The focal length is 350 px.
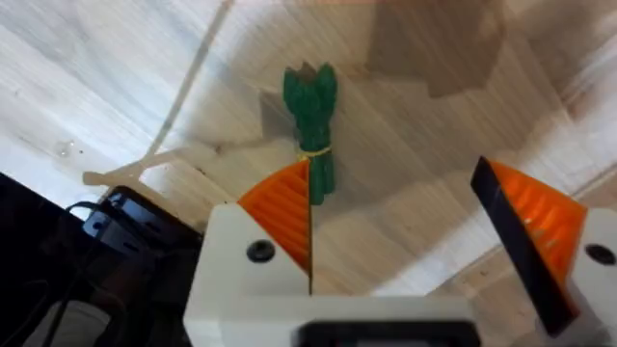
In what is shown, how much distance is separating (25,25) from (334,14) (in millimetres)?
200

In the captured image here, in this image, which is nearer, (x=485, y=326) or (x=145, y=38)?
(x=145, y=38)

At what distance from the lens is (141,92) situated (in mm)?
249

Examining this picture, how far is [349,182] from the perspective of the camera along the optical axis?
0.278 m

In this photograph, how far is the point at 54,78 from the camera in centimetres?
24.9

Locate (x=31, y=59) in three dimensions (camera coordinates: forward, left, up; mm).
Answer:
(242, 189, 81)

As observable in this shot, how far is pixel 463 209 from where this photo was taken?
0.931ft

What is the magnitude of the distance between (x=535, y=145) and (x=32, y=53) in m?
0.354

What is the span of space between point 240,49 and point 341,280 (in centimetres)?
23.0

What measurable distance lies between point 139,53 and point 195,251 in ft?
0.578

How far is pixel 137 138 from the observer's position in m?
0.271

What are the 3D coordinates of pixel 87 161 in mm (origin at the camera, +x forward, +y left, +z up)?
(287, 179, 13)

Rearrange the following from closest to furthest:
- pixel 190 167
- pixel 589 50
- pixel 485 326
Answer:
pixel 589 50
pixel 190 167
pixel 485 326

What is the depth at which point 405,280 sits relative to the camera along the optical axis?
0.334m

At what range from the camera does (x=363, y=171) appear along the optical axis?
271 millimetres

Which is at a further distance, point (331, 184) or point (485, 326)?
point (485, 326)

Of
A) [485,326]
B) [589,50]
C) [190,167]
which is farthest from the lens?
[485,326]

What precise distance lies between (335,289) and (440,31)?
9.78 inches

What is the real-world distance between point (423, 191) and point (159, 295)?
0.771ft

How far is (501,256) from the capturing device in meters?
0.307

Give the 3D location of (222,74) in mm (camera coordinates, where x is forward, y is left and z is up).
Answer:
(237, 56, 69)

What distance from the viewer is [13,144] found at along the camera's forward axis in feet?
0.930

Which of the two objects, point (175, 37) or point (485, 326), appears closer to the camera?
point (175, 37)
